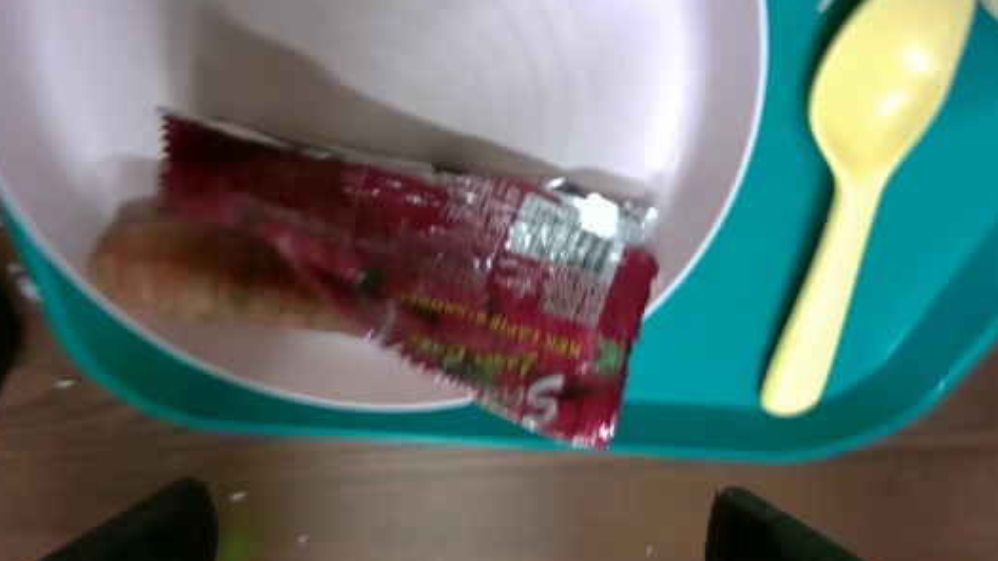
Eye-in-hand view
The plate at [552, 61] — how much sideways and how much up or down to line up in centimetres?
right: 2 cm; up: 6 cm
The teal tray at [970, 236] — how much sideways and how much up or down to line up in centimetres?
right: 16 cm; up: 0 cm
what depth is the teal tray at
(Unit: centimetres)
19 cm
